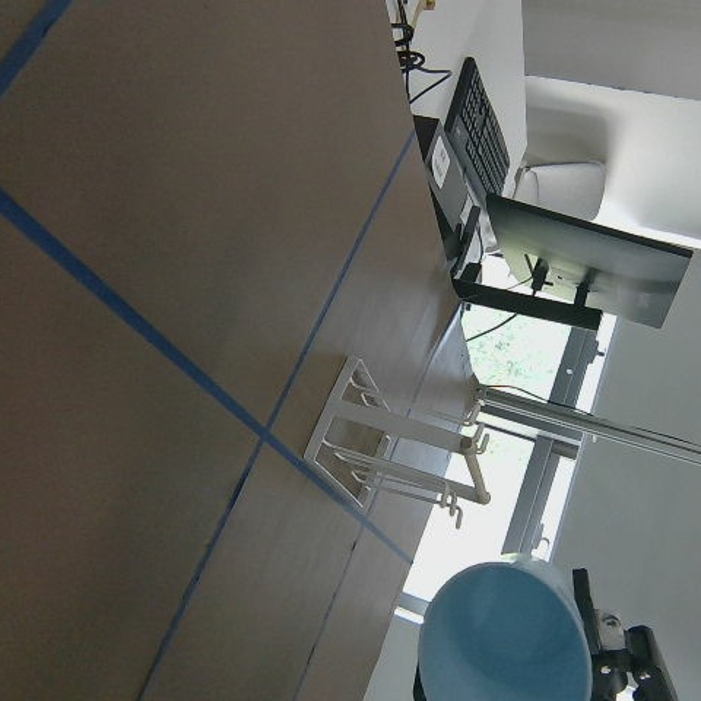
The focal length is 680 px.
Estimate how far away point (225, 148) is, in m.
0.489
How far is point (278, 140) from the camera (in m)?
0.547
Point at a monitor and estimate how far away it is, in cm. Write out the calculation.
Position in the image: (614, 270)
Opposite edges: (497, 238), (676, 289)
Apparent size = √((676 - 497)² + (289 - 238)²) = 186 px
Real size ≈ 31.3 cm
Distance from the camera = focal length · real size / apparent size = 680 · 31.3 / 186 = 114.4 cm
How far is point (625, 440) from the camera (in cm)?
138.5
